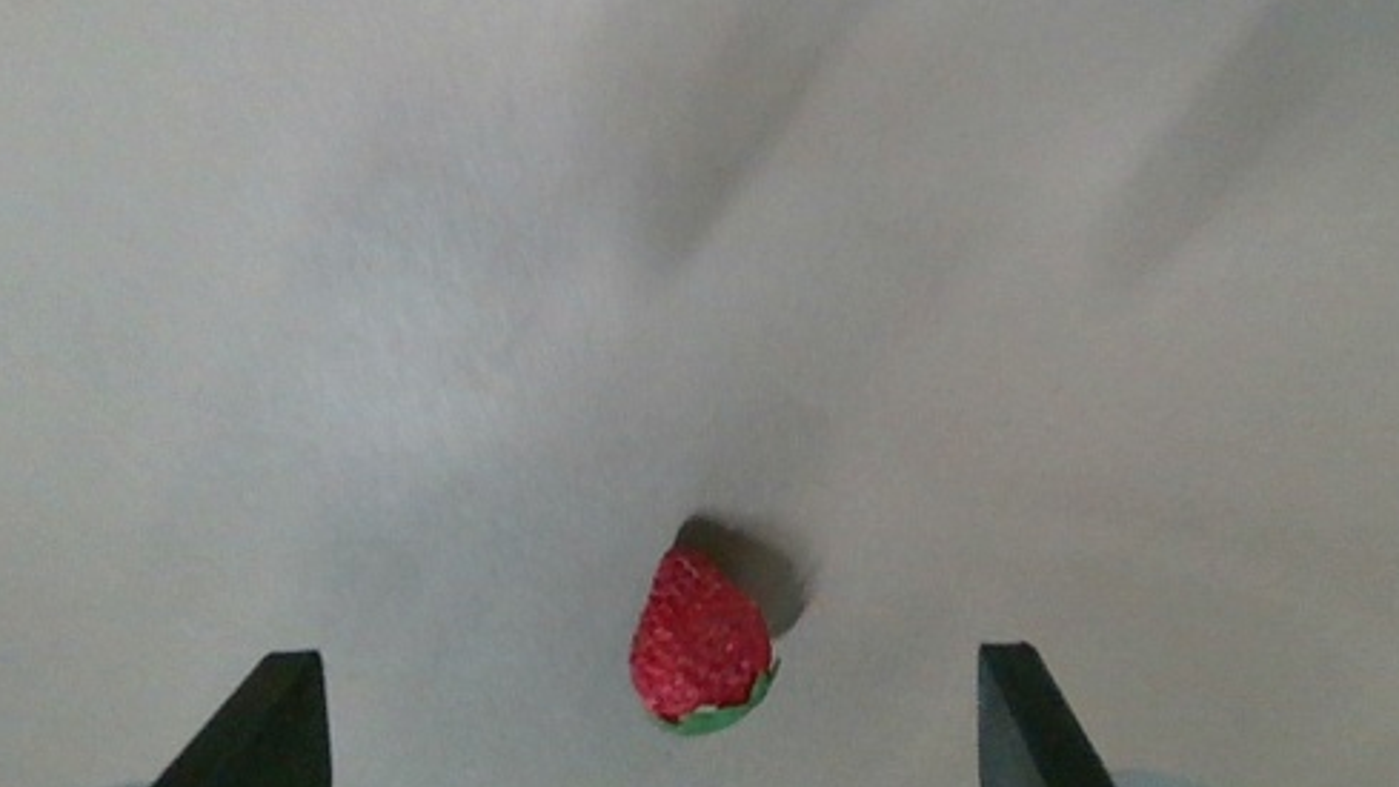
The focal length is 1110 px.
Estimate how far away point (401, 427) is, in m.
0.24
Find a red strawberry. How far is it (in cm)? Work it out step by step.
Pixel: (705, 665)
Edges: (647, 602), (751, 705)
Apparent size = √((751 - 647)² + (705 - 602)²) = 146 px
Physical size ≈ 2.9 cm
Depth = focal length · physical size / apparent size = 1110 · 2.9 / 146 = 22.0 cm
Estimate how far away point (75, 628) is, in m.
0.26
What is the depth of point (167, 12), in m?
0.21
